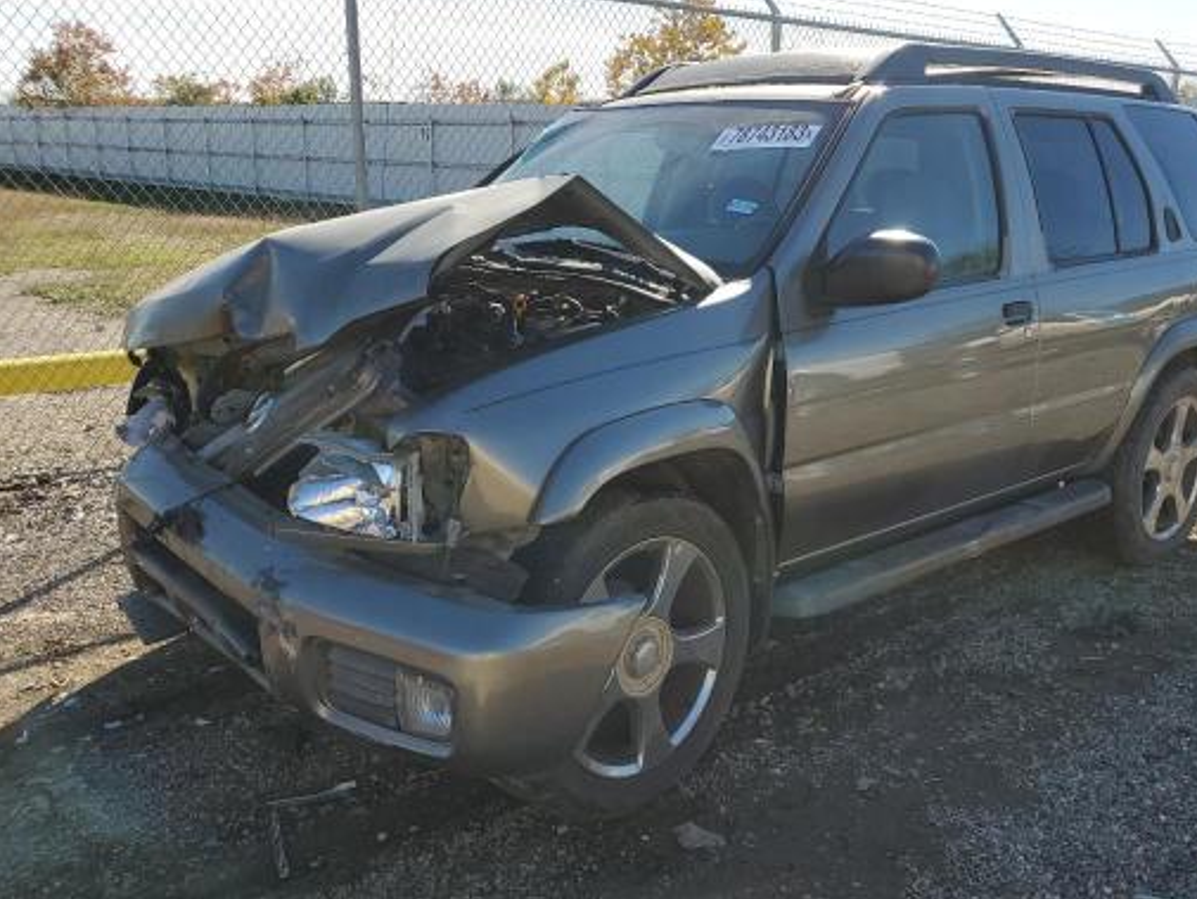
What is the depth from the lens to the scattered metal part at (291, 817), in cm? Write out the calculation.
Edges: (354, 779), (279, 880)
Actual size parallel to the image plane ≈ 33.7 cm
Apparent size = √((354 − 279)² + (880 − 779)²) = 126 px
Focal length ≈ 1220 px
Depth = focal length × actual size ÷ apparent size = 1220 × 33.7 ÷ 126 = 326.3 cm
